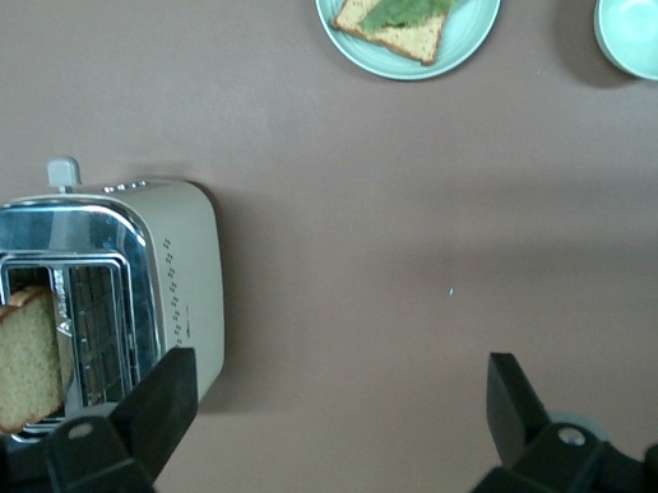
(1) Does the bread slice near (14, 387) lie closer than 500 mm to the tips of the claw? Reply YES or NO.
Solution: YES
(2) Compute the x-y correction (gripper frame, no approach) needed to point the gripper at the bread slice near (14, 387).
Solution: left by 276 mm, down by 113 mm
